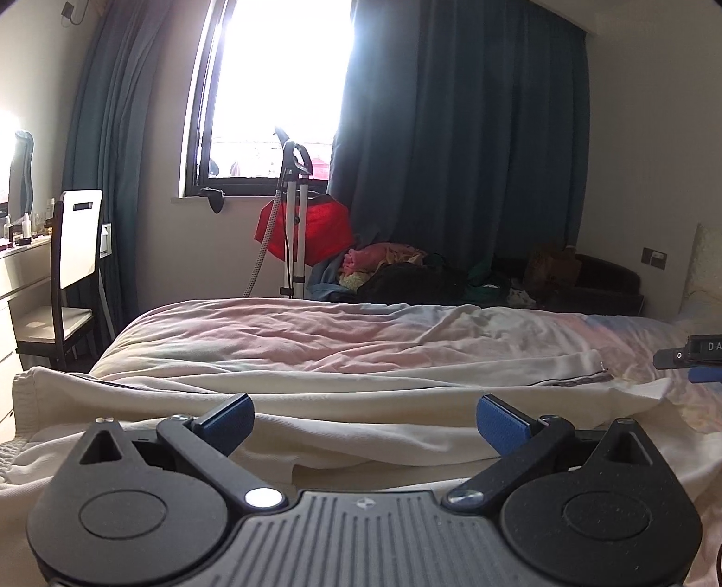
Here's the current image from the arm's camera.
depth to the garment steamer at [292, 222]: 1.33 m.
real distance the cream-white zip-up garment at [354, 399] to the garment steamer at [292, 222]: 1.06 m.
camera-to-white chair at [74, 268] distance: 1.07 m.
